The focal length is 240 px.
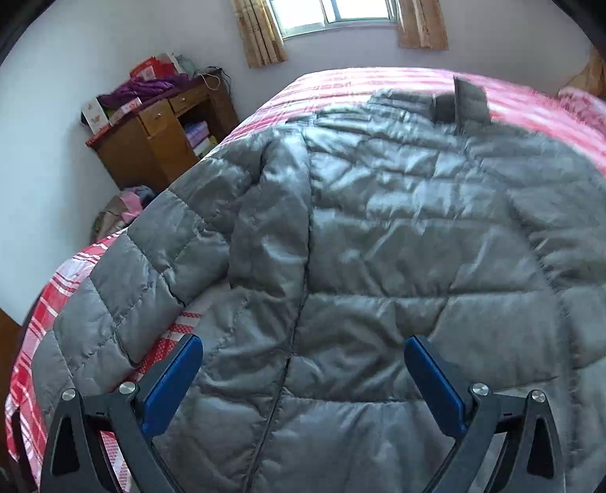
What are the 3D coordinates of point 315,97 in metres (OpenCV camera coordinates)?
(0.035, -0.426, 0.614)

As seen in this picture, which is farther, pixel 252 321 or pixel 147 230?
pixel 147 230

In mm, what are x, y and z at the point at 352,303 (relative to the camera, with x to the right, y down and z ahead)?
(27, 31, 130)

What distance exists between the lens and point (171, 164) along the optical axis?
147.2 cm

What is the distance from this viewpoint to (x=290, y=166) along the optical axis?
19.3cm

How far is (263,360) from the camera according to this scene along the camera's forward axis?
0.12m

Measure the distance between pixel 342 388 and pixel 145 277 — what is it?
19.4 cm

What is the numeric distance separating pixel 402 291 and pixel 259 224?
101 millimetres

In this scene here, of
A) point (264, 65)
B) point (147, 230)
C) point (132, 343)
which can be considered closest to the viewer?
point (132, 343)

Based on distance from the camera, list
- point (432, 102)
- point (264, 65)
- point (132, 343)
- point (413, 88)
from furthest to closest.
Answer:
point (264, 65), point (413, 88), point (432, 102), point (132, 343)

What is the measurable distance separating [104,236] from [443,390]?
1.81m

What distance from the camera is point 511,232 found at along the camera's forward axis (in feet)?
0.45

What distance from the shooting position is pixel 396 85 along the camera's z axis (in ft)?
2.08

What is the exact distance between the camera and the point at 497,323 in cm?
10.5

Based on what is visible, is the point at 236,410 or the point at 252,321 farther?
the point at 252,321

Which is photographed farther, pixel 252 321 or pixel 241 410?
pixel 252 321

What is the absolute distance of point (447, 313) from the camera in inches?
4.64

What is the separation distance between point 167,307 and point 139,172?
5.746ft

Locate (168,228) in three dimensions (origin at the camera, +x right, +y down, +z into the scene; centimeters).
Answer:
(-13.9, -2.0, 22.8)

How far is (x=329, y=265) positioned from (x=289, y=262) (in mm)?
24

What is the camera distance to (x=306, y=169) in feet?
0.64

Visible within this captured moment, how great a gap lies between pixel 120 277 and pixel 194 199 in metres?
0.12

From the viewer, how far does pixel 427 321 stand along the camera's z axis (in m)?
0.12
